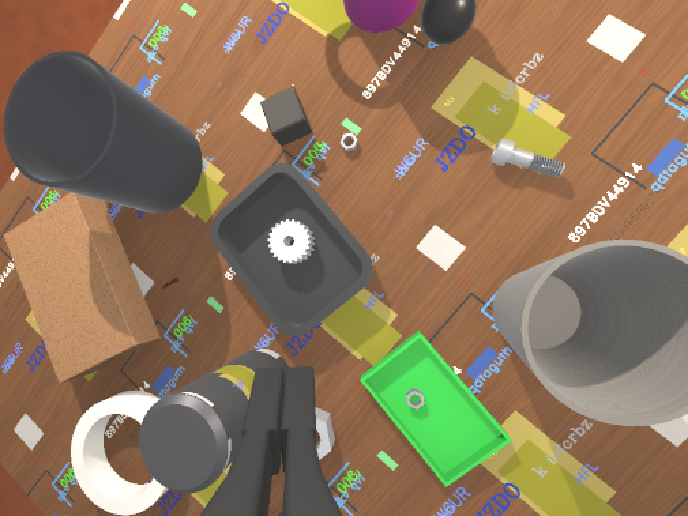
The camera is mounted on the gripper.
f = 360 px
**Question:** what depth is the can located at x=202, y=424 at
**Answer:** Roughly 18.1 centimeters

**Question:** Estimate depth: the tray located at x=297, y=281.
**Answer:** Roughly 31.2 centimeters

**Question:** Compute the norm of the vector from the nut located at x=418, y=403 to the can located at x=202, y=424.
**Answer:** Roughly 17.5 centimeters

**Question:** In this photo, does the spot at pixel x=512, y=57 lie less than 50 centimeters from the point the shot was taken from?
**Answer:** Yes

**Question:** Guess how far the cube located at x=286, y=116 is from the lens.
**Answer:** Roughly 29.2 centimeters

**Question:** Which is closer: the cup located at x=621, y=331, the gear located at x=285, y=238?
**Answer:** The cup

